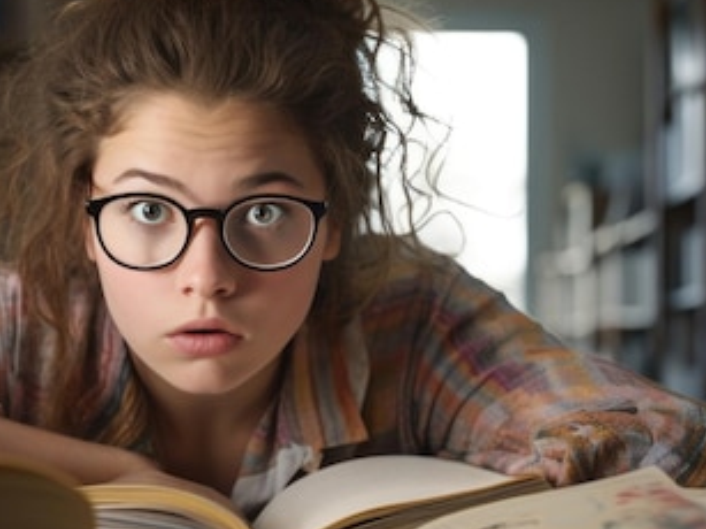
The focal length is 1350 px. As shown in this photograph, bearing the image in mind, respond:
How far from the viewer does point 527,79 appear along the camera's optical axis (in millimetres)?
7778

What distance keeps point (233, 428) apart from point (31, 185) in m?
0.29

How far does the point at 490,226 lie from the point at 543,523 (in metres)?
7.21

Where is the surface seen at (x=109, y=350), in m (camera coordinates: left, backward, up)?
(0.21, -1.18, -0.08)

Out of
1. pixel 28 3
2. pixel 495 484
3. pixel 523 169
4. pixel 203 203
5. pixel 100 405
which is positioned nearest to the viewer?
pixel 495 484

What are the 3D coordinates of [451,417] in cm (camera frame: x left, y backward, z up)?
(-9, -123, -14)

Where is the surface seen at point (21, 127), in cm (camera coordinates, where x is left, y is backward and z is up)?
(31, -125, 13)

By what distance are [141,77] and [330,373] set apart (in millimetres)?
323

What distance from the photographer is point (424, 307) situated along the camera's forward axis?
1292 mm

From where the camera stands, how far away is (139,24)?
110 centimetres

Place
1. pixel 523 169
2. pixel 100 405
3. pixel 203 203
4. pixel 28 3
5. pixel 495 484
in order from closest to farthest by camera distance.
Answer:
pixel 495 484
pixel 203 203
pixel 100 405
pixel 28 3
pixel 523 169

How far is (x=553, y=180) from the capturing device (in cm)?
773

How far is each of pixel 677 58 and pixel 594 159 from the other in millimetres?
2593

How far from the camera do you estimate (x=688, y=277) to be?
459 cm

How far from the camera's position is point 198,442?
121cm

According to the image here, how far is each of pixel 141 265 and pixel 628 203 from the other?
5241 mm

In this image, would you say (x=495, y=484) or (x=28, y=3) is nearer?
(x=495, y=484)

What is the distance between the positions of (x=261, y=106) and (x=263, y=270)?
137 millimetres

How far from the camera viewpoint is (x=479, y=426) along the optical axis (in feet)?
3.86

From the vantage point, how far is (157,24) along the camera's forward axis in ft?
3.57

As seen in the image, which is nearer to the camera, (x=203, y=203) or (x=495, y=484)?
(x=495, y=484)

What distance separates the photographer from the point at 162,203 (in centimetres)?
99

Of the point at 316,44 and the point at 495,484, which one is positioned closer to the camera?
the point at 495,484
